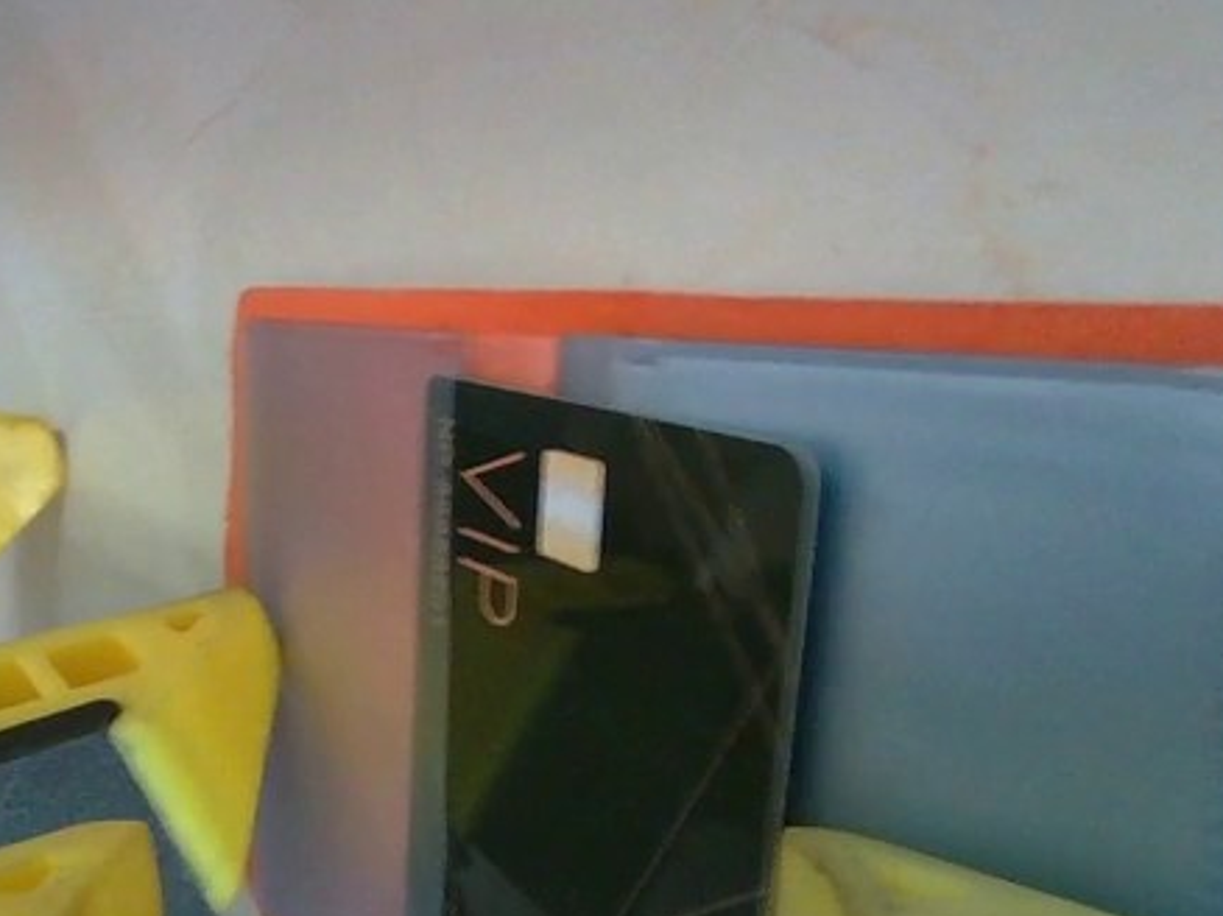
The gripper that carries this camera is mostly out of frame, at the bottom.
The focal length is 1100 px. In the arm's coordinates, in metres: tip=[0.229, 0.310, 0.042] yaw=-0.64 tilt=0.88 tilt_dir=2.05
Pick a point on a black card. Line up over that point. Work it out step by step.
Black card: at (615, 794)
Spot straight below the gripper: (639, 804)
Error right in the picture ≈ -0.004 m
Error up in the picture ≈ 0.000 m
Picture right, in the arm's axes = (cos(yaw), sin(yaw)) = (cos(-0.64), sin(-0.64)) = (0.802, -0.597)
Picture up, in the arm's axes = (-sin(yaw), cos(yaw)) = (0.597, 0.802)
Move = error right × picture right + error up × picture up = -0.004 × (0.802, -0.597) + 0.000 × (0.597, 0.802) = (-0.003, 0.002) m
Goal = tip + move = (0.229, 0.310) + (-0.003, 0.002) = (0.226, 0.312) m
Distance to move = √((-0.003)² + 0.002²) = 0.004 m
Lined up already (within 0.02 m)? 0.004 < 0.02, so yes
